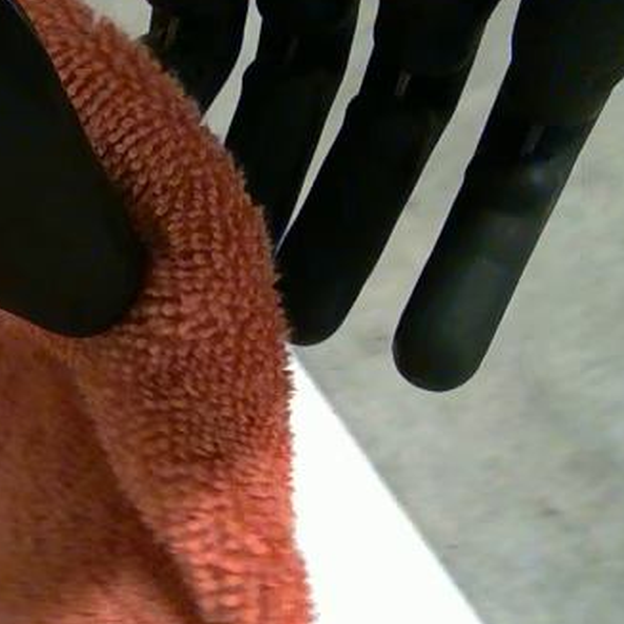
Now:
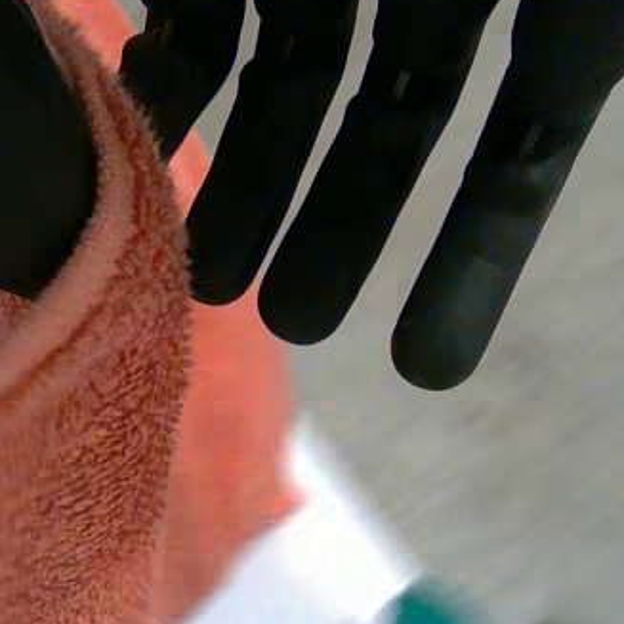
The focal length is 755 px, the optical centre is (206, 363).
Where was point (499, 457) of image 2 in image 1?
[575, 549]
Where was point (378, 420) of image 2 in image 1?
[468, 509]
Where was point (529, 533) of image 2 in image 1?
[602, 618]
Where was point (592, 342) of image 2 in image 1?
out of view
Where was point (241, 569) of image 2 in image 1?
out of view
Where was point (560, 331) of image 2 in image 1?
out of view
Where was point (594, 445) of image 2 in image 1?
out of view
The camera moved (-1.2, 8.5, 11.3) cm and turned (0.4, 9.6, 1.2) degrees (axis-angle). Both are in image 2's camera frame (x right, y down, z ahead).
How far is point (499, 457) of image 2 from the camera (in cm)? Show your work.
In image 1: (575, 549)
Lens distortion: small
Corrected for the turn = (575, 549) rotated by (-0.4, -9.6, -1.2) degrees = (433, 537)
Parallax in y = 537 − 457 = 80 px
Pixels from centre = 537 − 363 = 174 px
Depth = (focal length × move down − pixels from centre × move ahead) ÷ parallax = (755 × 8.5 − 174 × 11.3) ÷ 80 = (6417.5 − 1966.2) ÷ 80 = 4451.3 ÷ 80 = 55.6 cm
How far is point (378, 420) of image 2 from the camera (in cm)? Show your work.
In image 1: (468, 509)
Lens distortion: small
Corrected for the turn = (468, 509) rotated by (-0.4, -9.6, -1.2) degrees = (336, 504)
Parallax in y = 504 − 420 = 84 px
Pixels from centre = 504 − 363 = 141 px
Depth = (focal length × move down − pixels from centre × move ahead) ÷ parallax = (755 × 8.5 − 141 × 11.3) ÷ 84 = (6417.5 − 1593.3) ÷ 84 = 4824.2 ÷ 84 = 57.4 cm
